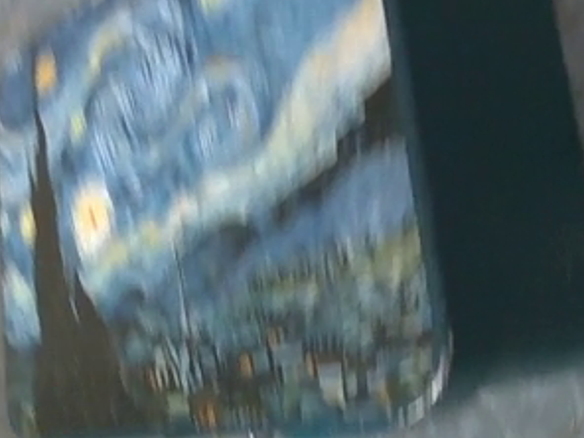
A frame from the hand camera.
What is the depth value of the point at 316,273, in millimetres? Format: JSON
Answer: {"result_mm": 154}
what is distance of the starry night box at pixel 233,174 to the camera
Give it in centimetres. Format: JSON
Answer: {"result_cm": 17.4}
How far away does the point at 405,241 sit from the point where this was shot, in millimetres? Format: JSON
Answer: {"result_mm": 138}
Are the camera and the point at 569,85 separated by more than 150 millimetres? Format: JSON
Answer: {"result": true}
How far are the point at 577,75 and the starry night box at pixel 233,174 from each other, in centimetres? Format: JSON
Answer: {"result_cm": 9.3}
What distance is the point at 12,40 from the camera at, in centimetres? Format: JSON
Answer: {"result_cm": 44.5}
